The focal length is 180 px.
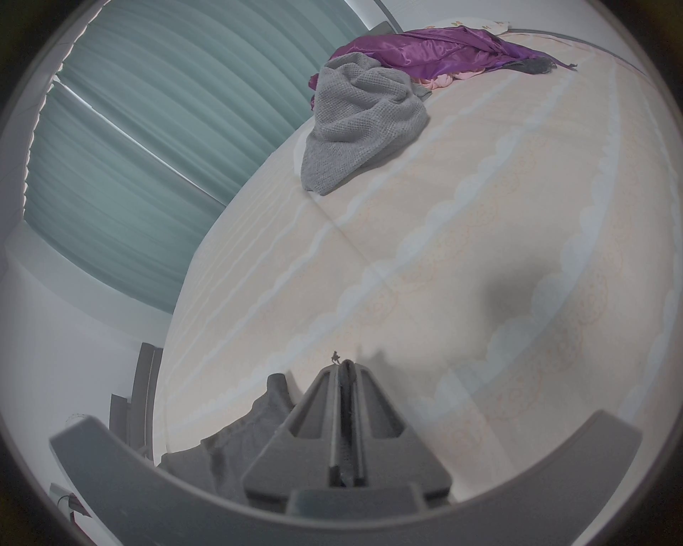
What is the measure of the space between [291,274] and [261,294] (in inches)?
2.04

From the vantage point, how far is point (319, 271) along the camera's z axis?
0.504 feet

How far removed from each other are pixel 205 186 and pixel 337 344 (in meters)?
1.640

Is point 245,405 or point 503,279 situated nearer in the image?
point 503,279

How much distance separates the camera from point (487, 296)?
0.074 m

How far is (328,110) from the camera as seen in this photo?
0.545 ft

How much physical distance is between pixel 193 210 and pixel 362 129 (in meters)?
1.695

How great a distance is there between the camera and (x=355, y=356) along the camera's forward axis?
10.1 centimetres

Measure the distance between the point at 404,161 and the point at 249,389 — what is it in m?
0.258

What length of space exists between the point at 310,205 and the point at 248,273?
13.0 centimetres

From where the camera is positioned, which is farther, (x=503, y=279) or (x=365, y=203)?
(x=365, y=203)

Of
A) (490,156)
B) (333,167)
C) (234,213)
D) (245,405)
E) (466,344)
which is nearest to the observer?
(466,344)

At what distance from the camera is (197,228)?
1.346 m

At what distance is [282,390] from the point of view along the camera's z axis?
107 millimetres

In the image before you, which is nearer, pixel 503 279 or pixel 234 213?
pixel 503 279

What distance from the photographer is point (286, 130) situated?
3.566 ft

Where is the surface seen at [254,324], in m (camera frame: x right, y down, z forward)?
(-0.092, 0.055, 0.181)

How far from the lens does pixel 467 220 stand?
96 mm

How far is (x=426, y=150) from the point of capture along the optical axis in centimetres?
14.3

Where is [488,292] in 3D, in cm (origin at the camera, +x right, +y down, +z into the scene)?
(7.1, 1.0, 7.5)

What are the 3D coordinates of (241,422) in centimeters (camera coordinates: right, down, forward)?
(-8.1, 12.1, 11.2)

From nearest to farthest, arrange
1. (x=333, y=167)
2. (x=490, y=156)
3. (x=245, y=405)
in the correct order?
1. (x=490, y=156)
2. (x=245, y=405)
3. (x=333, y=167)

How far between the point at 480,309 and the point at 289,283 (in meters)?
0.152
